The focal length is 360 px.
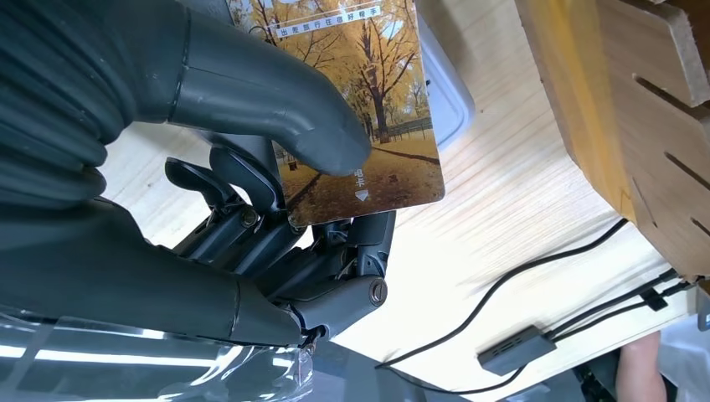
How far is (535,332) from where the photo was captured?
1.368ft
